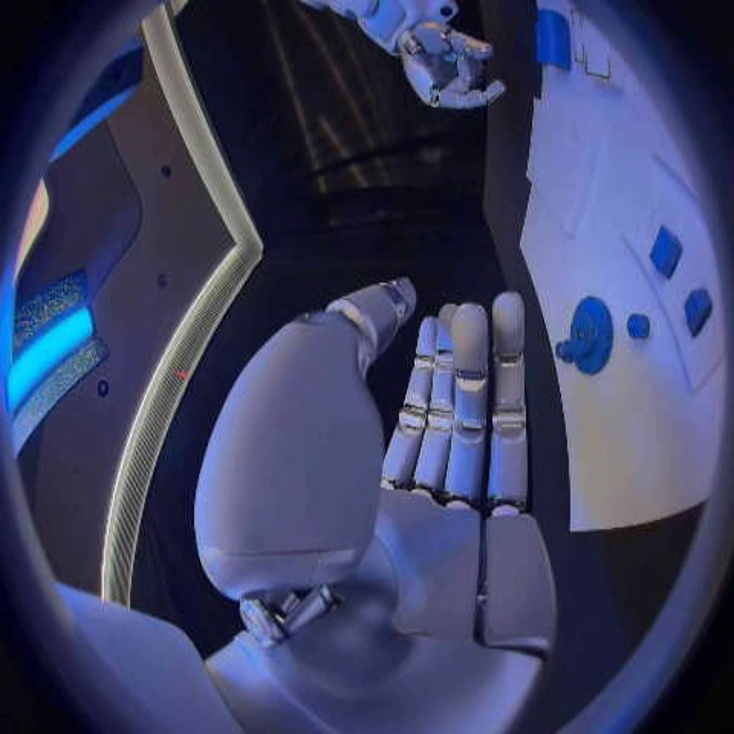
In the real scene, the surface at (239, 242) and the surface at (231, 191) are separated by 320 mm, point to point.
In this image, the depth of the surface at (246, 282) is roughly 1316 mm.
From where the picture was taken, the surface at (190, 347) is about 1049 mm away.
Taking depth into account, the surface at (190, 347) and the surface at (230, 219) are 768 mm apart.
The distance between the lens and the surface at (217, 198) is 1011 mm.
